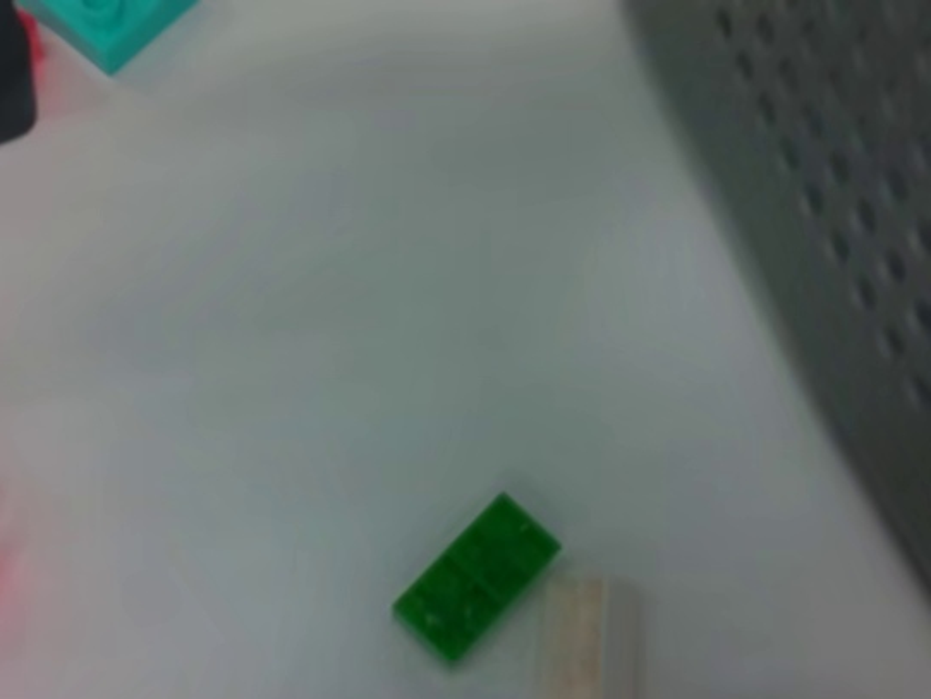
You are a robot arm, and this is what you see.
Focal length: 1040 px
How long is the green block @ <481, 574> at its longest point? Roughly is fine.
3 cm
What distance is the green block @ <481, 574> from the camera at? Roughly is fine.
20 cm
